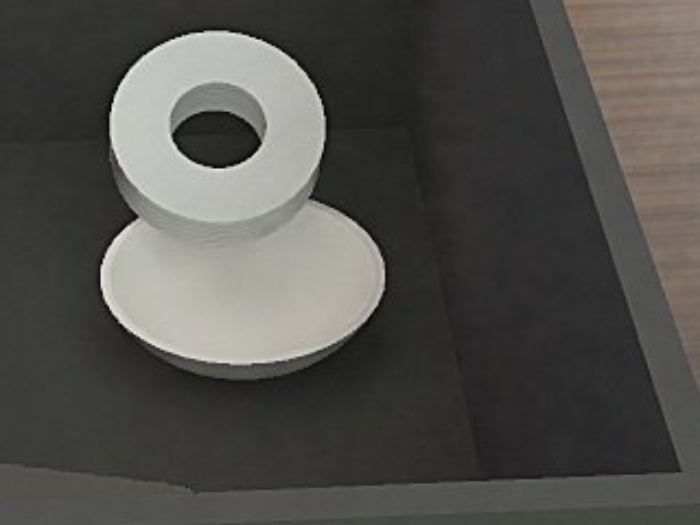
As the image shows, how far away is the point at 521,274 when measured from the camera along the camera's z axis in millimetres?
542

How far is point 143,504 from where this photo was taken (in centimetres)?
37.3

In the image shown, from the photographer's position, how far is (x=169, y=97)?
2.230 feet

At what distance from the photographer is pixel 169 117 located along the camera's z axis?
0.68 metres

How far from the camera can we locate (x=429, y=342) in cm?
67.3

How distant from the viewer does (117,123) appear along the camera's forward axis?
67.4cm

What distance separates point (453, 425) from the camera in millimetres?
642
